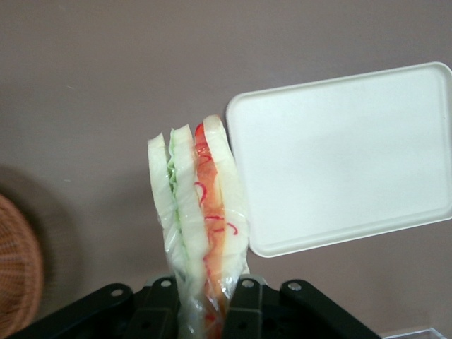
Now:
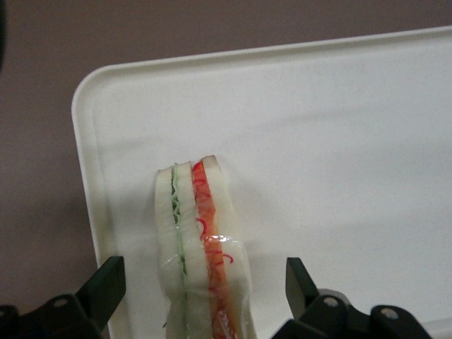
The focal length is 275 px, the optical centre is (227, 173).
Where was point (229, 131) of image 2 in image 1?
[298, 122]
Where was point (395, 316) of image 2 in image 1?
on the gripper
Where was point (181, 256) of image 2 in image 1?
moved
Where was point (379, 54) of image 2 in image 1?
[373, 79]
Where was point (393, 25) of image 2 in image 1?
[379, 64]
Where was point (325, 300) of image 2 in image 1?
on the gripper
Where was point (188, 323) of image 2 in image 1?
moved
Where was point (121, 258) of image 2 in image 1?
on the gripper
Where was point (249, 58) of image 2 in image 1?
[308, 85]
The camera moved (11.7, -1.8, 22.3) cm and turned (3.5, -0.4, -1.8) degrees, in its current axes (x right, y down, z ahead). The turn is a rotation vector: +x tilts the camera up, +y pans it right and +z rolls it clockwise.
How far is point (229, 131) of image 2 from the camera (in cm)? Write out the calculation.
Same point in image 1: (298, 122)
Lens distortion: small
Corrected for the turn = (298, 122) rotated by (-3.5, 0.4, 1.8) degrees = (301, 141)
Disparity in x = 301 - 229 = 72 px
Pixels from centre = 301 - 227 = 74 px
Depth = (focal length × move right - pixels from centre × move ahead) / disparity = (275 × 11.7 - 74 × 22.3) / 72 = (3217.5 - 1650.2) / 72 = 1567.3 / 72 = 21.8 cm
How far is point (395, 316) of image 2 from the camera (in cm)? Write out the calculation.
Same point in image 1: it moves with the camera, so can't triangulate
Estimated depth ≈ 9.3 cm
